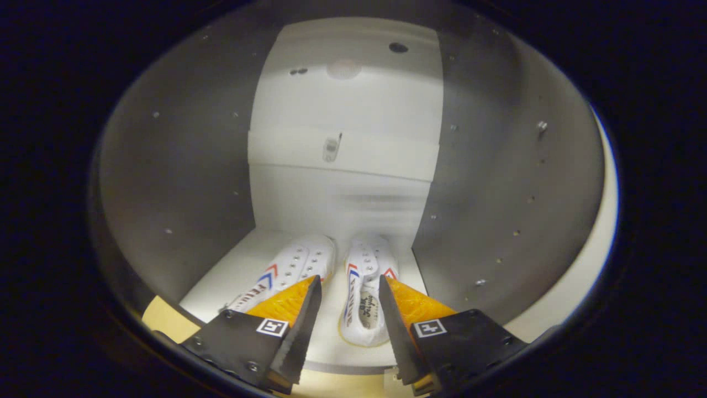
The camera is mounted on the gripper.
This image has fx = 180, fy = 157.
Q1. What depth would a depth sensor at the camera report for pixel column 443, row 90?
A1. I'd estimate 0.221 m.

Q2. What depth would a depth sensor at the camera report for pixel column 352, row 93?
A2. I'd estimate 0.241 m.

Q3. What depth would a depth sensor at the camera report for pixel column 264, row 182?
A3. I'd estimate 0.311 m.

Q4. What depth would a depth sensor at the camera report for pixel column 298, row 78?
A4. I'd estimate 0.229 m.

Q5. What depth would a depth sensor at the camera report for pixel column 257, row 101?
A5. I'd estimate 0.244 m.

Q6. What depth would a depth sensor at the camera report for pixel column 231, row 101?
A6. I'd estimate 0.188 m.

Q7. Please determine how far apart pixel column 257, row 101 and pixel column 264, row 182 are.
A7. It's about 0.185 m.

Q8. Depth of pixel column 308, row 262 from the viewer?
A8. Maybe 0.226 m.

